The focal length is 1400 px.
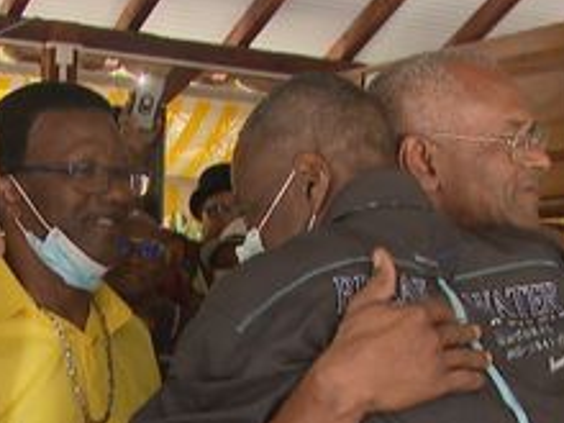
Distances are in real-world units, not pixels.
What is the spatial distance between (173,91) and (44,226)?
21.3ft

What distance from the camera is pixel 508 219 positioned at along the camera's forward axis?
180cm

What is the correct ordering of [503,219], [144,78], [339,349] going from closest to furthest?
[339,349], [503,219], [144,78]

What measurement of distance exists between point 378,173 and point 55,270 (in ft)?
2.67

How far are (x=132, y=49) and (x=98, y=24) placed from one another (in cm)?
37

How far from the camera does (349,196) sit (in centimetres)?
156

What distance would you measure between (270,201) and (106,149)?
1.84ft

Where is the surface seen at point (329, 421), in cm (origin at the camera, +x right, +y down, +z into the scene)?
(5, 21, 139)

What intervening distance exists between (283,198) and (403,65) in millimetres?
266

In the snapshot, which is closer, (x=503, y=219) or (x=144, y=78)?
(x=503, y=219)

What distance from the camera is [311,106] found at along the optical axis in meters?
1.77

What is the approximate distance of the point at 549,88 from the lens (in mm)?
4718

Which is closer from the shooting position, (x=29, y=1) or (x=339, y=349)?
(x=339, y=349)

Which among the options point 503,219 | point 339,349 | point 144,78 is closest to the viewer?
point 339,349

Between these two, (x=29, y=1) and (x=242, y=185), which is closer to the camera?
(x=242, y=185)

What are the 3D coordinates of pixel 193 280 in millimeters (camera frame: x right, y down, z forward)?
(-272, 217, 4432)

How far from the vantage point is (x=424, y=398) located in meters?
1.42

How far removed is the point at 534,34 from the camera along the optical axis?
4.85 meters

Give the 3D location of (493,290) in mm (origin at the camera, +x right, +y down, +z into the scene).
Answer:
(235, 88, 1543)

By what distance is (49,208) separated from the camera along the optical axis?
2.22 meters

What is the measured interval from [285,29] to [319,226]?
24.8 ft

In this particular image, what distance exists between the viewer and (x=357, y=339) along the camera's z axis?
1.41m

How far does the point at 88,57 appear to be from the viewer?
27.7 ft
